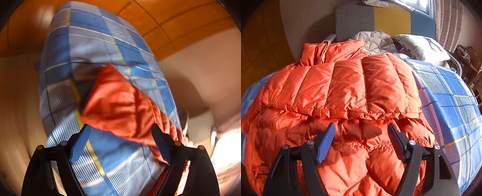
Input: distance camera the orange puffer jacket located at 346,93
[centimeters]
Output: 15.2
Input: How far into the scene is the surface at 291,59, counting from the camera? [centimeters]
Output: 108.9
Input: Which of the two, the surface at 335,101 or the surface at 359,29, is further from the camera?
Output: surface at 359,29
Input: What distance is the surface at 433,112 from the camera at? [centimeters]
Output: 16.7
Input: What's the distance to the surface at 318,63 from the camera position? [centimeters]
Output: 23.3
Input: What's the depth to the surface at 349,180? [centimeters]
Output: 9.1
Input: How far does the surface at 376,67 lie from the point of view of this shot? [centimeters]
Output: 18.1
